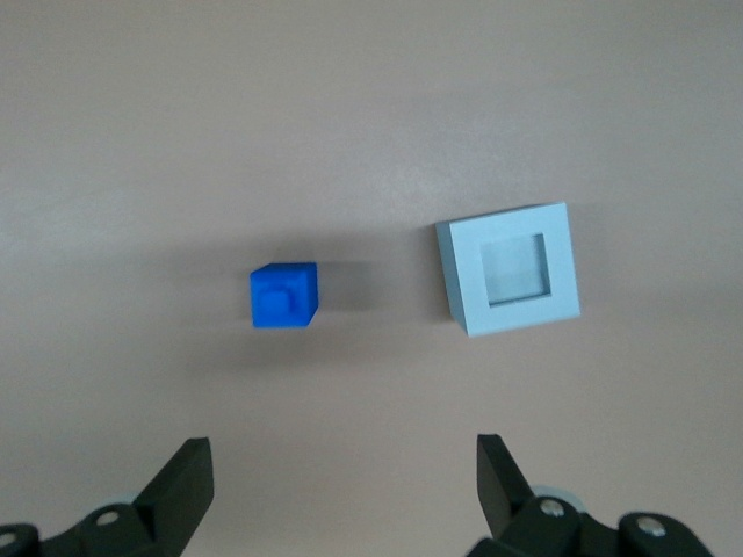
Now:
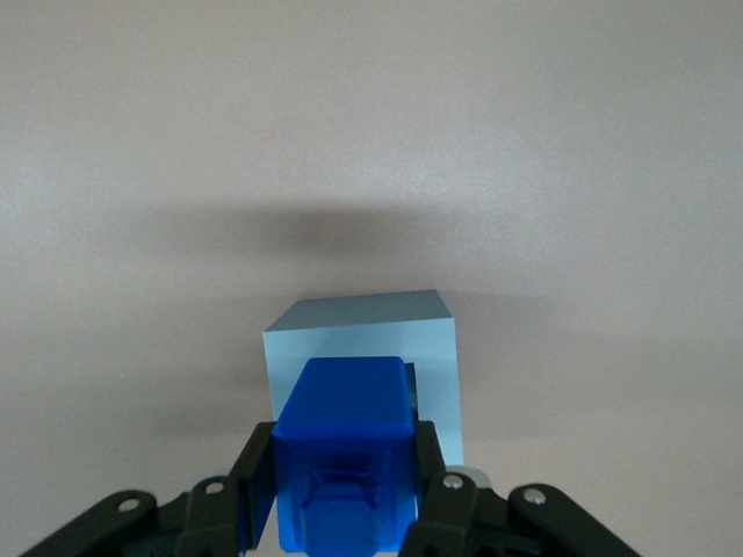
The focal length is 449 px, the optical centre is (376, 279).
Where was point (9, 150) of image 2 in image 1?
[230, 139]
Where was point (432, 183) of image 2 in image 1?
[524, 134]
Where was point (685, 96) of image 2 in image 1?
[687, 59]
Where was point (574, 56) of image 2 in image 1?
[611, 39]
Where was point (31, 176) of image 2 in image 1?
[245, 156]
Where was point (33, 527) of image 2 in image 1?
[257, 411]
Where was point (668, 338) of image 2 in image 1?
[691, 225]
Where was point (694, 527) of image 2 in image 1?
[721, 356]
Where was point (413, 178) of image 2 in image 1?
[511, 131]
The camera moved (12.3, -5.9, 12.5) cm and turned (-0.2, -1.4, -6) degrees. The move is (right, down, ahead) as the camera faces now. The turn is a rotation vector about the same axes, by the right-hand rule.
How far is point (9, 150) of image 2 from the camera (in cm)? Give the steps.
Same point in image 1: (230, 139)
Lens distortion: small
With the camera's turn undone = (230, 139) rotated by (0.2, 1.4, 6) degrees = (257, 124)
Shift in x = 257 - 9 = 248 px
Pixels from centre = 257 - 376 = -119 px
Depth = (focal length · move right - pixels from centre · move ahead) / shift = (449 · 12.3 - (-119) · 12.5) / 248 = (5522.7 - (-1487.5)) / 248 = 7010.2 / 248 = 28.3 cm
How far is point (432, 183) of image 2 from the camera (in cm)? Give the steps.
Same point in image 1: (524, 134)
Lens distortion: small
With the camera's turn undone = (524, 134) rotated by (0.2, 1.4, 6) degrees = (551, 148)
Shift in x = 551 - 432 = 119 px
Pixels from centre = 551 - 376 = 175 px
Depth = (focal length · move right - pixels from centre · move ahead) / shift = (449 · 12.3 - 175 · 12.5) / 119 = (5522.7 - 2187.5) / 119 = 3335.2 / 119 = 28.0 cm
